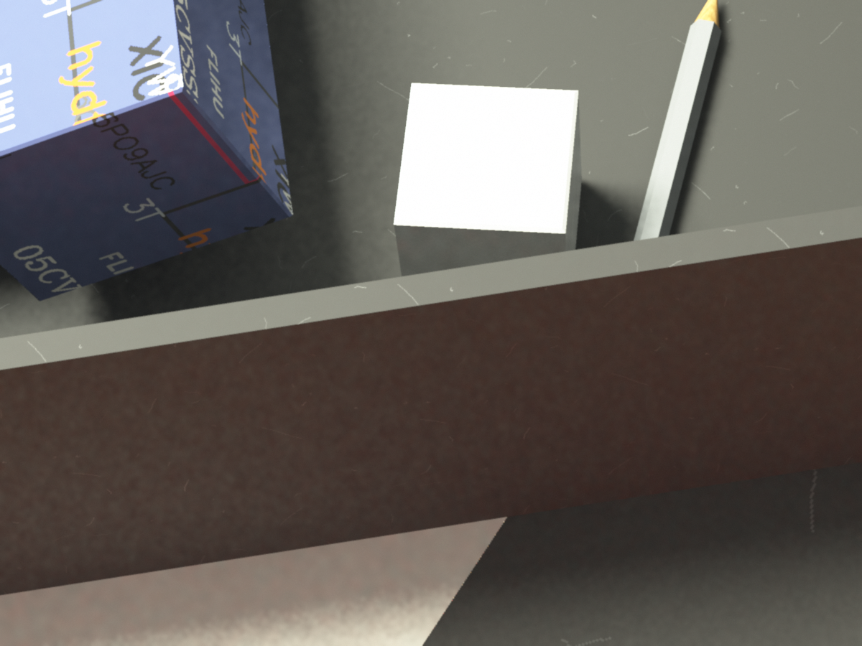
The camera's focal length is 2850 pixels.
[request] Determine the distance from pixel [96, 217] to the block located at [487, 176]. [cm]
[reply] Looks like 10.7 cm.
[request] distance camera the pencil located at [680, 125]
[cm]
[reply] The depth is 82.9 cm.
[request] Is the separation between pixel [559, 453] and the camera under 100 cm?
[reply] yes
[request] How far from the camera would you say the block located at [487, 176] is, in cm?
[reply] 77.9 cm, roughly.
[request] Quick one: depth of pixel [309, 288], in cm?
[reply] Roughly 82.0 cm from the viewpoint.
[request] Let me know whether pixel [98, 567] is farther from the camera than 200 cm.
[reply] no
